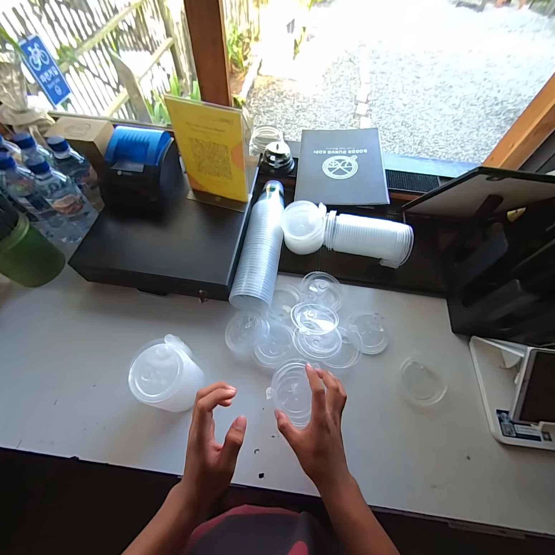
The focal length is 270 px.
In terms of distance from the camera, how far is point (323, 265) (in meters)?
0.698

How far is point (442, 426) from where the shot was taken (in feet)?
1.661

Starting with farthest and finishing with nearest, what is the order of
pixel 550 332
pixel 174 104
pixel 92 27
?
pixel 92 27
pixel 550 332
pixel 174 104

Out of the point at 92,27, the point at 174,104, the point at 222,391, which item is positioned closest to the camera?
the point at 222,391

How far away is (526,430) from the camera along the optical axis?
0.496 meters

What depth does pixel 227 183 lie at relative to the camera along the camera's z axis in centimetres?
61.7

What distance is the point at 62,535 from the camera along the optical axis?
1136 millimetres

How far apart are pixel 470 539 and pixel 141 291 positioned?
155.8 cm

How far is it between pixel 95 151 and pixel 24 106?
0.171 meters

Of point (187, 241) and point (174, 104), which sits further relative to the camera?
point (187, 241)

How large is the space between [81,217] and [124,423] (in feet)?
1.508

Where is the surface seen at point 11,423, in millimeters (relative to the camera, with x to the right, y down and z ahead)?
(-470, 258, 475)

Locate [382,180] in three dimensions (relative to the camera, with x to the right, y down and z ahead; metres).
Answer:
(0.269, -0.249, 0.691)

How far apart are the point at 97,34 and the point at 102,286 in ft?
7.051

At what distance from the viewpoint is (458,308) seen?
0.594 metres

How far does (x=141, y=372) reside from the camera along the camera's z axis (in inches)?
16.10

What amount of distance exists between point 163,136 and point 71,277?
0.385 metres

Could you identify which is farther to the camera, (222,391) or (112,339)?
(112,339)

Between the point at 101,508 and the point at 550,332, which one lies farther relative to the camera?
the point at 101,508

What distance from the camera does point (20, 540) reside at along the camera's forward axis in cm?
105.2

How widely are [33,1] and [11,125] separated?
1.504 m

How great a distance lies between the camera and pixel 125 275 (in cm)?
61.8

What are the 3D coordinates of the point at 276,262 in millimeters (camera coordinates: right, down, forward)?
(-3, -33, 608)
